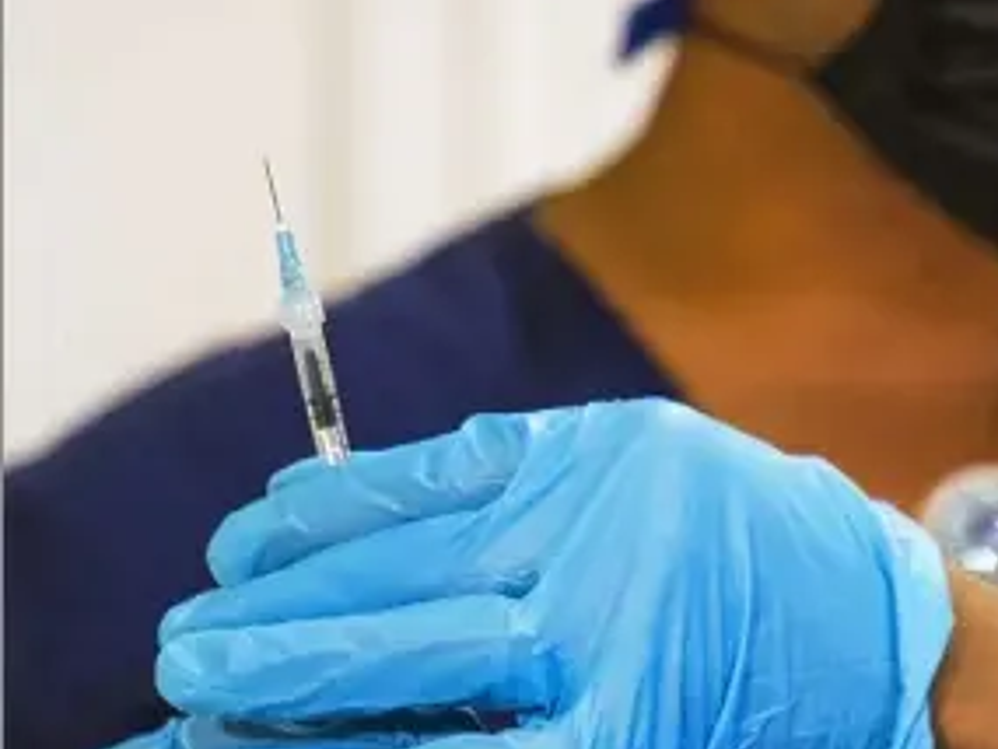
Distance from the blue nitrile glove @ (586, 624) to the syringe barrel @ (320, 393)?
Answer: roughly 8.5 cm
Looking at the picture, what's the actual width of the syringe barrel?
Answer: roughly 0.8 cm
